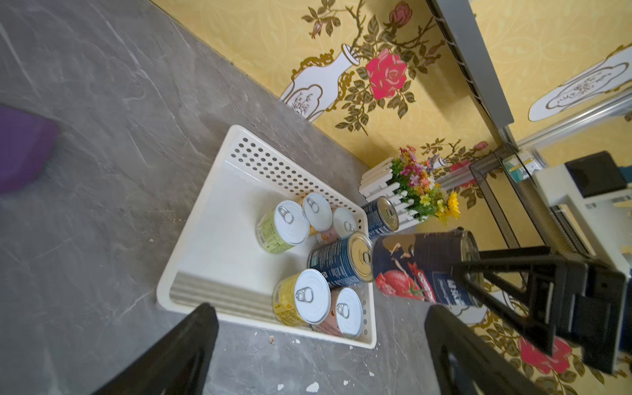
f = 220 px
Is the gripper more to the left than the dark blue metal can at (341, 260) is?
yes
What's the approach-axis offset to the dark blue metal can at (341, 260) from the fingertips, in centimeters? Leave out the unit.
22.8
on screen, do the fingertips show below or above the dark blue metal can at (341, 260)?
below
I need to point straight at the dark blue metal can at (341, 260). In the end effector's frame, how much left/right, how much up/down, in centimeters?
4.2 right and 18.4 down
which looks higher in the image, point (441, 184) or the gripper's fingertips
point (441, 184)
